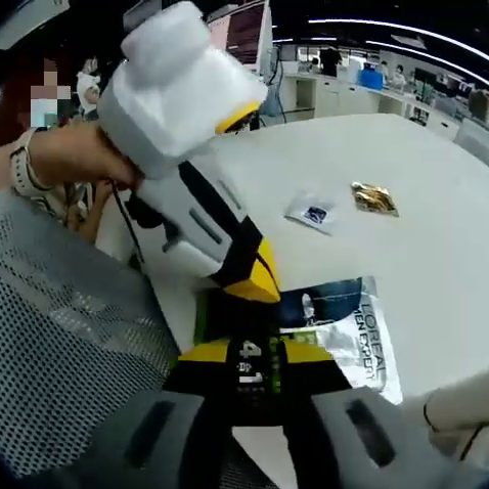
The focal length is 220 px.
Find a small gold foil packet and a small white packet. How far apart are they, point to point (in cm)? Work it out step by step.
Small gold foil packet: at (372, 198), depth ≈ 26.5 cm
Small white packet: at (308, 209), depth ≈ 25.3 cm
Difference in the image plane ≈ 10.2 cm
Depth difference = 26.5 - 25.3 = 1.2 cm
Distance = √(difference in the image plane² + depth difference²) = √(10.2² + 1.2²) = 10.3 cm
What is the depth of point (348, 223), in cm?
23.4
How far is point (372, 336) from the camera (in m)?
0.142
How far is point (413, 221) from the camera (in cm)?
23.2
